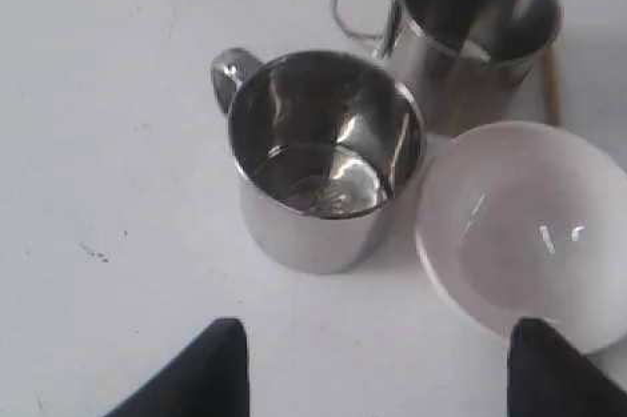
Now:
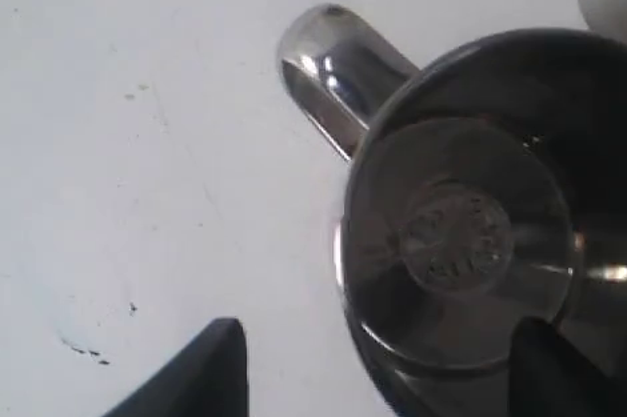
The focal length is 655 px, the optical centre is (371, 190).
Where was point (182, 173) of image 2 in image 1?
[162, 171]
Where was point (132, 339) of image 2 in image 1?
[124, 252]
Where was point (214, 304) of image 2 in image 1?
[174, 237]
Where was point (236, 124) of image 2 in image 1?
[196, 148]
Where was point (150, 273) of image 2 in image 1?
[138, 219]
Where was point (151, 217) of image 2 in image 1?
[142, 191]
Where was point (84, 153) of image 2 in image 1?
[109, 159]
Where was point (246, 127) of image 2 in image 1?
[201, 149]
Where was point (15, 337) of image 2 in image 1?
[56, 249]
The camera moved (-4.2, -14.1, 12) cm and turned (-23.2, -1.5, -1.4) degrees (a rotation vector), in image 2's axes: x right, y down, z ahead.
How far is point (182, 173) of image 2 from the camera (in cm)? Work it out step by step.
Match in image 1: (162, 171)
Lens distortion: small
Corrected for the turn = (162, 171) rotated by (23.2, 1.5, 1.4) degrees = (165, -118)
Shift in y = -118 − 173 = -291 px
Pixels from centre = -118 − 190 = -308 px
Depth = (focal length × move down − pixels from centre × move ahead) / shift = (655 × (-14.1) − (-308) × 12) / (-291) = (-9235.5 − (-3696)) / (-291) = -5539.5 / (-291) = 19.0 cm
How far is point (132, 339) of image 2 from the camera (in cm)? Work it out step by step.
Match in image 1: (124, 252)
Lens distortion: small
Corrected for the turn = (124, 252) rotated by (23.2, 1.5, 1.4) degrees = (134, -26)
Shift in y = -26 − 339 = -365 px
Pixels from centre = -26 − 190 = -216 px
Depth = (focal length × move down − pixels from centre × move ahead) / shift = (655 × (-14.1) − (-216) × 12) / (-365) = (-9235.5 − (-2592)) / (-365) = -6643.5 / (-365) = 18.2 cm
